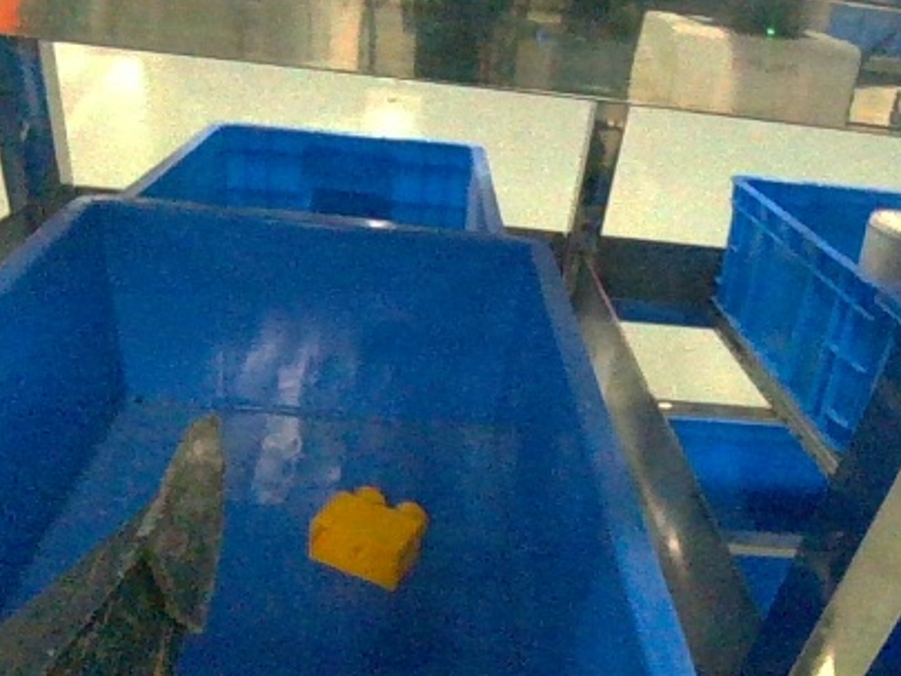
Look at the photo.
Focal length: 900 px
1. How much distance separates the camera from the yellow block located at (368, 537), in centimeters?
56.9 cm
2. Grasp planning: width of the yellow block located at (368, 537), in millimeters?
70 mm
